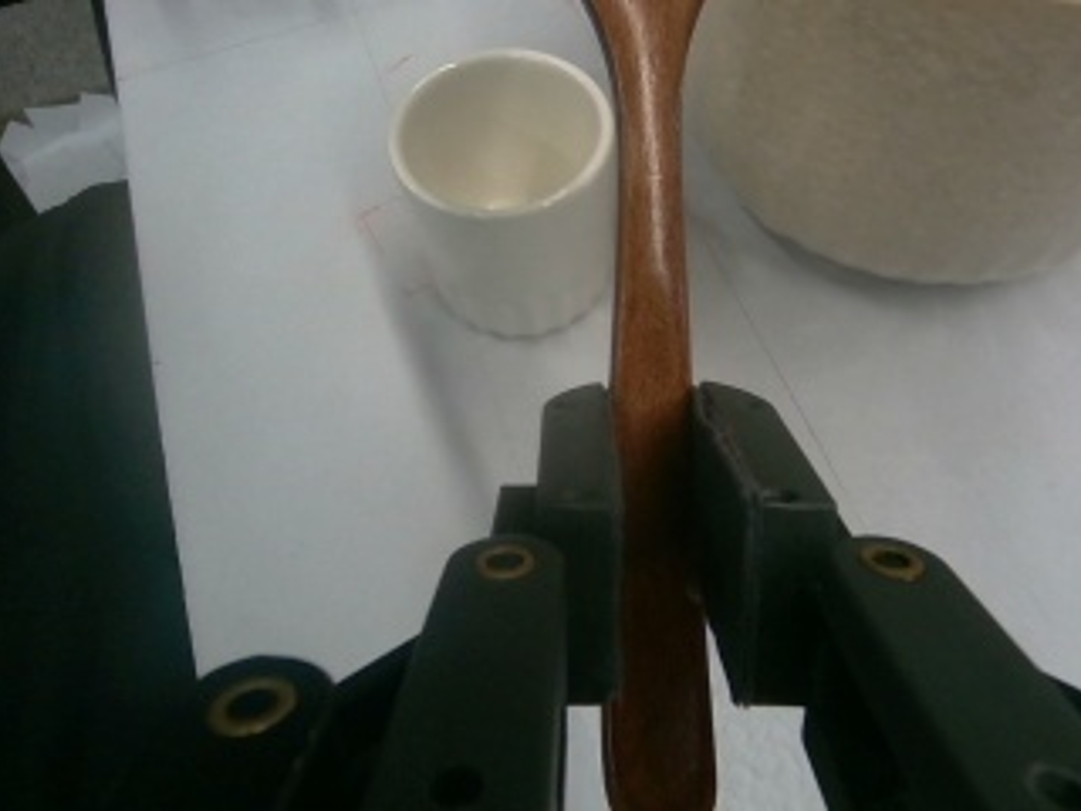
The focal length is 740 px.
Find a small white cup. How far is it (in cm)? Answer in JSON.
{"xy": [501, 140], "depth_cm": 24.0}
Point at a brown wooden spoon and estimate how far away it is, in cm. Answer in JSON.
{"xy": [660, 765], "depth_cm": 8.9}
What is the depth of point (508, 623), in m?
0.064
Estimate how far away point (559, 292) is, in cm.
22.9
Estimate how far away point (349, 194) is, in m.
0.283
